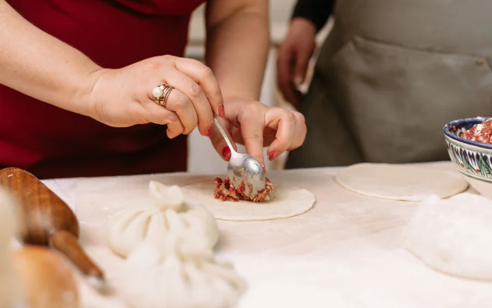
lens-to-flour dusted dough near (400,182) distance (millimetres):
842
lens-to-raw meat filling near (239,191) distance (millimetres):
764
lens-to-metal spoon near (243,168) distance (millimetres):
760
